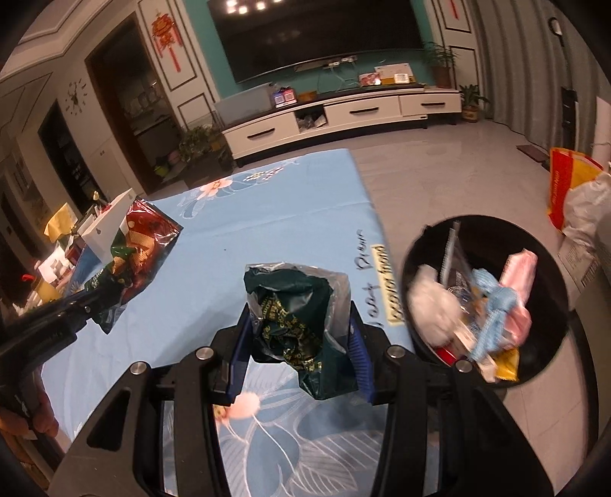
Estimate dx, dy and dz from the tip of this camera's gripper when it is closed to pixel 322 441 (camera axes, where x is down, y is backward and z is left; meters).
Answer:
(0.118, -0.012, -0.014)

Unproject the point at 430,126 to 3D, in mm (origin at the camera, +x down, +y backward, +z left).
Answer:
(-1048, -1612, -1101)

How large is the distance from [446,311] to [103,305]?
32.8 cm

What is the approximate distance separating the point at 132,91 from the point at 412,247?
4.110m

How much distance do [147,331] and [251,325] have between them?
286 millimetres

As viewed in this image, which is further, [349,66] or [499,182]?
[349,66]

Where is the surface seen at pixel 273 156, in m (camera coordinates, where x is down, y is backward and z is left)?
(-0.760, -1.846, 0.239)

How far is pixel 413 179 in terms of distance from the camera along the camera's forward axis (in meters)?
1.110

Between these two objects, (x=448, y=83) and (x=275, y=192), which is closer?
(x=275, y=192)

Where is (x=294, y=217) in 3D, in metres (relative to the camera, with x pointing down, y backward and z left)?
(-0.049, -0.369, 0.012)

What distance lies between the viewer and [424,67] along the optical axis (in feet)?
4.678

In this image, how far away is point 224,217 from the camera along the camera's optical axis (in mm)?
440

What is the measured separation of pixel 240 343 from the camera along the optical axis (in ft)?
0.278

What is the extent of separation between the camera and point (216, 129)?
70.45 inches

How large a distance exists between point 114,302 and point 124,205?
1.560ft

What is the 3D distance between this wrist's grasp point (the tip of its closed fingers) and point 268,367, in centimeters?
11.3

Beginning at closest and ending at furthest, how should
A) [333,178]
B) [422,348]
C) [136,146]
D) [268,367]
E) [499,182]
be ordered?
[422,348] < [268,367] < [333,178] < [499,182] < [136,146]

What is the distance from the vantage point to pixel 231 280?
1.008 ft

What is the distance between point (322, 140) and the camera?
5.839ft

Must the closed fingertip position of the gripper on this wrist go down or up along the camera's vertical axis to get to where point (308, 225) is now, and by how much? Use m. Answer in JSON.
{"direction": "up", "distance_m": 0.071}

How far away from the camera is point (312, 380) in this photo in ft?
0.302

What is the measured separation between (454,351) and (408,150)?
4.897 feet

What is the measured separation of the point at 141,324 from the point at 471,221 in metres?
0.499

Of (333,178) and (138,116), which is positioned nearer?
(333,178)

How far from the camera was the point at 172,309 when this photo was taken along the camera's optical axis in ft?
0.976

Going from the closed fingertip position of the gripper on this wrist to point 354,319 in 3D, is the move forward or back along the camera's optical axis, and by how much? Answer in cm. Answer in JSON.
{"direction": "back", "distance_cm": 3.2}

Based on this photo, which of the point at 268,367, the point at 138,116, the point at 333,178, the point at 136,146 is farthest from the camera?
the point at 138,116
